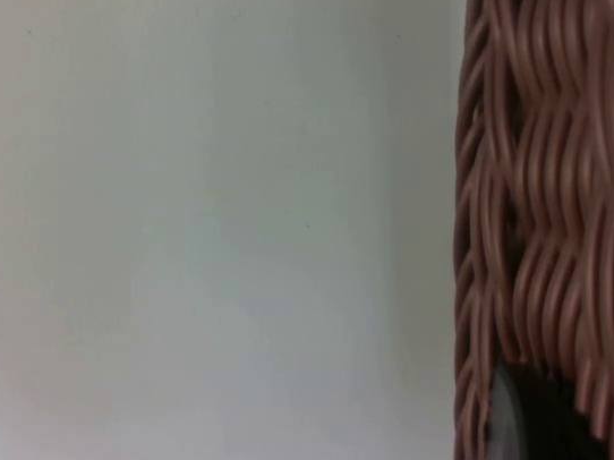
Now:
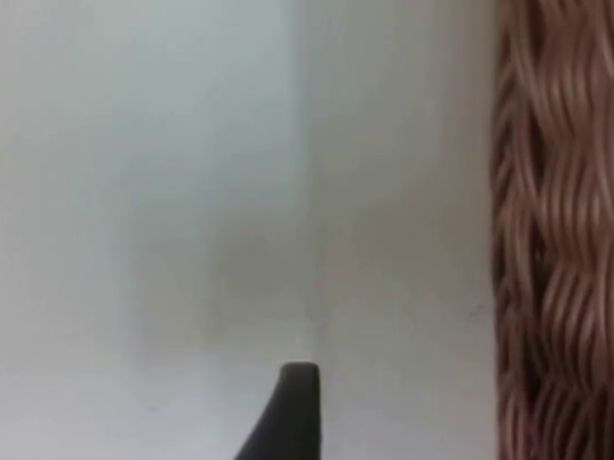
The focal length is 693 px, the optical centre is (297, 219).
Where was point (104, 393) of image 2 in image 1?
[2, 35]
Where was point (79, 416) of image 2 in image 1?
out of view
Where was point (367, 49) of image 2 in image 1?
out of view
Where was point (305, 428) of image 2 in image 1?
on the gripper
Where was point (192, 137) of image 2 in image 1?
out of view
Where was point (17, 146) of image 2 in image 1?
out of view
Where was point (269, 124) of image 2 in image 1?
out of view
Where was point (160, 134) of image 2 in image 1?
out of view
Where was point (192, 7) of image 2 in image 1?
out of view
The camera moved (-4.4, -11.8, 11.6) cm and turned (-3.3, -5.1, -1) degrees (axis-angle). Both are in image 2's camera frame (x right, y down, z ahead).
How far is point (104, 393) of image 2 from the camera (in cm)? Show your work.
Same point in image 1: (2, 35)
Lens distortion: small
Without the rotation = (2, 35) rotated by (3.3, 5.1, 1) degrees = (72, -6)
Parallax in y = -6 - 393 = -399 px
Pixels from centre = -6 - 219 = -225 px
Depth = (focal length × move down - pixels from centre × move ahead) / parallax = (693 × (-11.8) - (-225) × 11.6) / (-399) = (-8177.4 - (-2610)) / (-399) = -5567.4 / (-399) = 14.0 cm
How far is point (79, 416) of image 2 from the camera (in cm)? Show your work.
Same point in image 1: out of view, so can't triangulate
Estimated depth ≈ 14.0 cm
